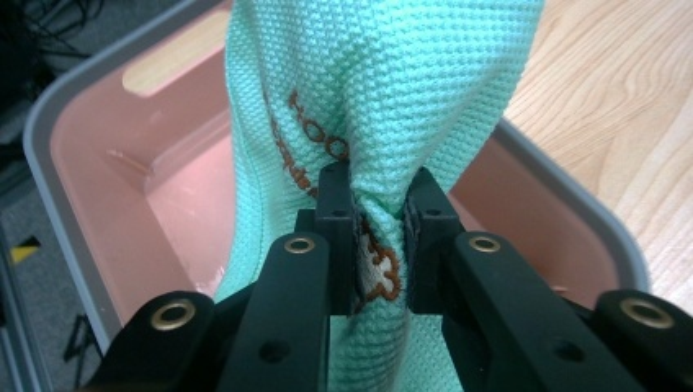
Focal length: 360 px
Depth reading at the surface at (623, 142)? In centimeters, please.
23.9 centimeters
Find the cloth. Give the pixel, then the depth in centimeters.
(384, 98), 8.5 centimeters
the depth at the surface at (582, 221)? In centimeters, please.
14.8 centimeters
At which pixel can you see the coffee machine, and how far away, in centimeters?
not visible
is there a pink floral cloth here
no
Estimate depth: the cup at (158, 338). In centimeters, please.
cup not found
